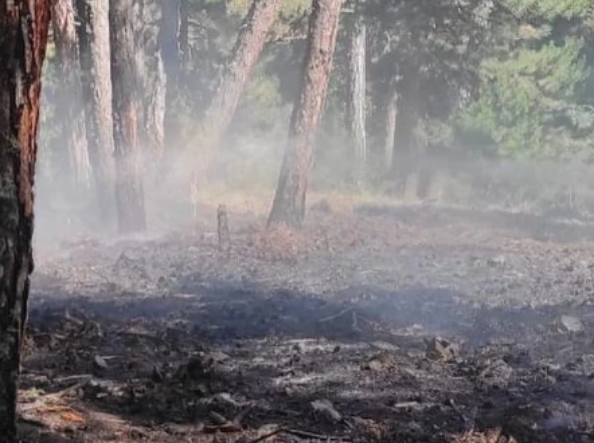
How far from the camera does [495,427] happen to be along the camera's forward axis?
20.8ft

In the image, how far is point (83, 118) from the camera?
19736mm

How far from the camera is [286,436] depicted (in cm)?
607

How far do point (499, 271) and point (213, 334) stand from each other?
5.47 m

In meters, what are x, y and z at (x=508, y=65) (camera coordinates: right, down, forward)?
(5.60, -4.16, 26.03)

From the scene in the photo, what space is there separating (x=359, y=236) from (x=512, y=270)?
3583 mm

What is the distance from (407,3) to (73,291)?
52.5 feet

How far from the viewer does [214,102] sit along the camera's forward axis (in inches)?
706

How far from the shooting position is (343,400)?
276 inches

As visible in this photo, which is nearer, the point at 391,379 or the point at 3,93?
the point at 3,93

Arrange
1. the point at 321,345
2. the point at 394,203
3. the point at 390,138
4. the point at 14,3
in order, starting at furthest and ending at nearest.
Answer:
the point at 390,138, the point at 394,203, the point at 321,345, the point at 14,3

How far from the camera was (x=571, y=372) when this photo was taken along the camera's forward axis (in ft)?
26.7

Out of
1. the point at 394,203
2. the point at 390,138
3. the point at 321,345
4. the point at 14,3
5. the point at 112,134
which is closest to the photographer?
the point at 14,3

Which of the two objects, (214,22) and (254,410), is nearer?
(254,410)

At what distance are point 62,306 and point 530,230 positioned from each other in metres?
11.5

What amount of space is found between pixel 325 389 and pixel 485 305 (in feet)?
14.8

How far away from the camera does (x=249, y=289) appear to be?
486 inches

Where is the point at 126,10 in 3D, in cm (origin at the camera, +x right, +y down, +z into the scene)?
(-277, -345, 1562)

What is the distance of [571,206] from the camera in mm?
27101

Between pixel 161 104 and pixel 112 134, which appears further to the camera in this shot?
pixel 161 104

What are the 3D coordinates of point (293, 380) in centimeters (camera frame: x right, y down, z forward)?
(-3, 125, 769)

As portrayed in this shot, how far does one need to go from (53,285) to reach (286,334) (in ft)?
12.5

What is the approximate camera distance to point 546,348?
30.3ft
